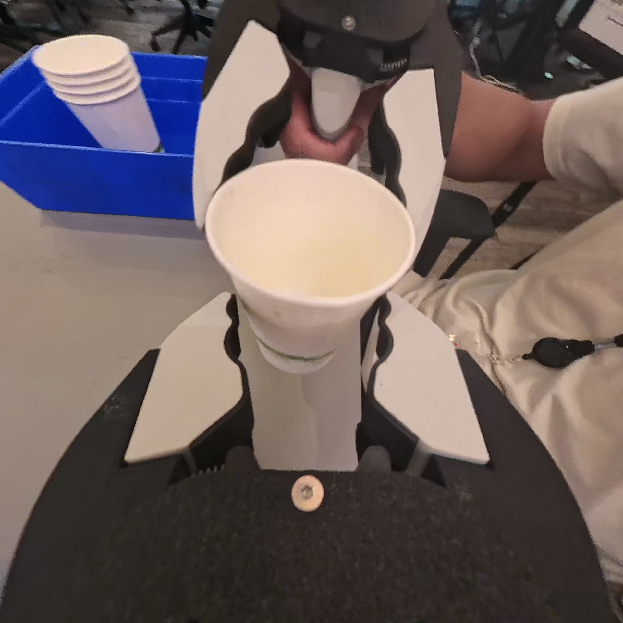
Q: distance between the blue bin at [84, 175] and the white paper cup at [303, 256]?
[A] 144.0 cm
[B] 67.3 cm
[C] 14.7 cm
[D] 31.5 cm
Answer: D
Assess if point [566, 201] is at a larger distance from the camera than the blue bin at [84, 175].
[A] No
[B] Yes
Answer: B
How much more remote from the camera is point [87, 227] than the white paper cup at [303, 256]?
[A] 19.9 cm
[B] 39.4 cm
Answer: A
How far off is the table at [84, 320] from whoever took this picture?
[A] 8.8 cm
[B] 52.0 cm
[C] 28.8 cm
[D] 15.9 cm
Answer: C
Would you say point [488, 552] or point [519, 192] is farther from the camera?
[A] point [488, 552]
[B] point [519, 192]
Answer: B
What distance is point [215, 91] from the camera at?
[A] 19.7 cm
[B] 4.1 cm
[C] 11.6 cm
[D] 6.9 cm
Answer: C
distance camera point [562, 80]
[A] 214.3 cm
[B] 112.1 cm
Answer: A
